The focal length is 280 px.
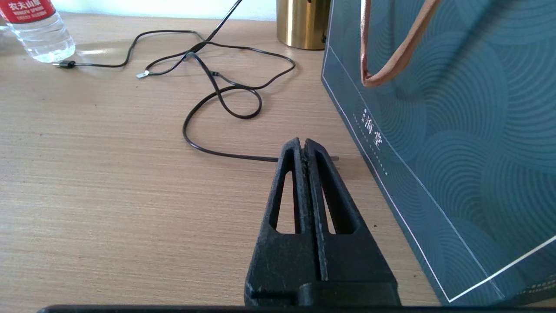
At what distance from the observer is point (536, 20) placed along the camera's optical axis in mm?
121

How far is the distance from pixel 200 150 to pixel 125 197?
9.2cm

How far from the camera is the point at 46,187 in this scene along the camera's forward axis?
29.0 cm

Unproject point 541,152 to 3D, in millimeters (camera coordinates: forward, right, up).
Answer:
(128, 121, 2)

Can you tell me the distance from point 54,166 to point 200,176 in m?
0.167

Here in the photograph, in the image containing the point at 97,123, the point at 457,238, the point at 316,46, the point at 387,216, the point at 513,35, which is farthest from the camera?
the point at 316,46

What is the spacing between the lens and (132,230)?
0.256 metres

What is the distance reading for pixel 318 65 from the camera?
46.1 centimetres

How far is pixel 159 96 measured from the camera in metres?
0.401

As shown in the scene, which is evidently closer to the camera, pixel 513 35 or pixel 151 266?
pixel 513 35

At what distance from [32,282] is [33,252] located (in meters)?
0.030

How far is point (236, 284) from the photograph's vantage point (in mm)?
223

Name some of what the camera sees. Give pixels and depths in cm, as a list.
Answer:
- dark teal bag (434, 131): 19.7 cm

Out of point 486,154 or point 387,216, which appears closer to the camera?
point 486,154

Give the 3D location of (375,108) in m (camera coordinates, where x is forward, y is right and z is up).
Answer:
(0.282, 0.096, 0.049)

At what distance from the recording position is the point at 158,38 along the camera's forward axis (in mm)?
533

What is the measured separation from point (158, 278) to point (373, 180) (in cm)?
22.8

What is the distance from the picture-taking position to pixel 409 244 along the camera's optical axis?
25.3 cm
